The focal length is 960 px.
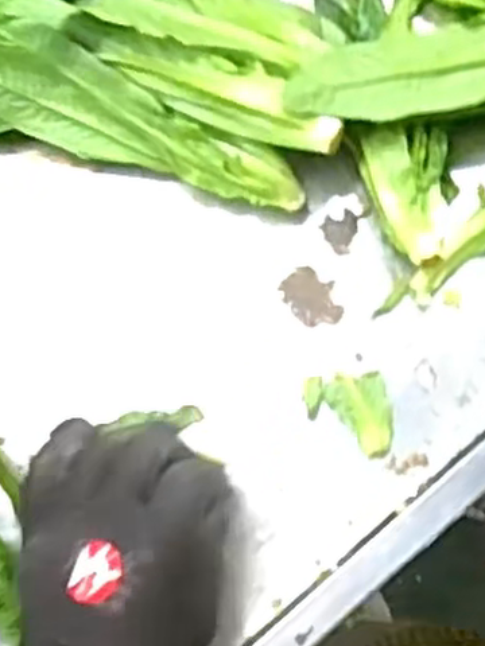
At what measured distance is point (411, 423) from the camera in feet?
1.627

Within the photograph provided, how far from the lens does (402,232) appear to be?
49.9 cm

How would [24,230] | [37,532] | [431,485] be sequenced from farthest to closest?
1. [24,230]
2. [431,485]
3. [37,532]

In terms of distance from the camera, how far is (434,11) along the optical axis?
1.787ft

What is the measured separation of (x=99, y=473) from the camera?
0.437 meters

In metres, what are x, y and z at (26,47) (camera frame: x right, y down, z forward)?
(-0.112, -0.142, 0.505)

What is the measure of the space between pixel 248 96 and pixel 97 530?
0.228m

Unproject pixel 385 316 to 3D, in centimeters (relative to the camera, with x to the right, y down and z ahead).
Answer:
(7.6, -0.3, 51.1)

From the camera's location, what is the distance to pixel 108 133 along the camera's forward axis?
0.516 metres

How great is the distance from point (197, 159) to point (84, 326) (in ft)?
0.359

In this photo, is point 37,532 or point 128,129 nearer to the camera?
point 37,532

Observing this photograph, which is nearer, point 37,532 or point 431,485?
point 37,532

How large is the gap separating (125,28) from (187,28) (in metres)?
0.037

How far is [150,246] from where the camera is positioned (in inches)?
20.95

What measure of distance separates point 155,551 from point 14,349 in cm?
16.0

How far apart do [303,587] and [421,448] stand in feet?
0.306

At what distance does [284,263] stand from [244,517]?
5.44 inches

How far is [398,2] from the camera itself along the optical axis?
0.540 metres

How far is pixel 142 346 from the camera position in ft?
1.707

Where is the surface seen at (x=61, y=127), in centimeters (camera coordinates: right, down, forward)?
(-9.6, -10.4, 51.7)

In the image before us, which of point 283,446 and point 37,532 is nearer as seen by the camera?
point 37,532

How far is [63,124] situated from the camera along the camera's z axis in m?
0.517

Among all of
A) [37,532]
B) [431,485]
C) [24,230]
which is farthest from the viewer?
[24,230]
